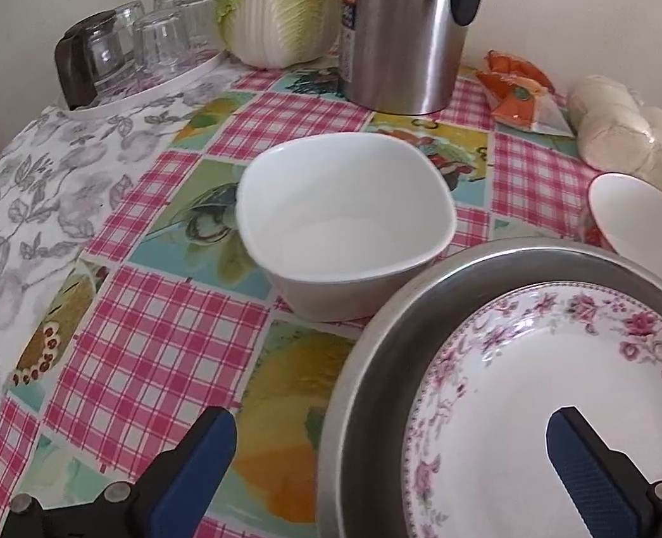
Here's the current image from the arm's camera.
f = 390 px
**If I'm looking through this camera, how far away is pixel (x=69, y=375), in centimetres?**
about 20.0 cm

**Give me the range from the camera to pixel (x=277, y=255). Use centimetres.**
about 24.5 cm

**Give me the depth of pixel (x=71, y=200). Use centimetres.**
about 29.9 cm

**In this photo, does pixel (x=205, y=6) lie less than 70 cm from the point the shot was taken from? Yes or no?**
yes

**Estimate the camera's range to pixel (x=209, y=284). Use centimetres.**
about 23.8 cm

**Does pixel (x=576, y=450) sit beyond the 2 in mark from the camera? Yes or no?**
yes

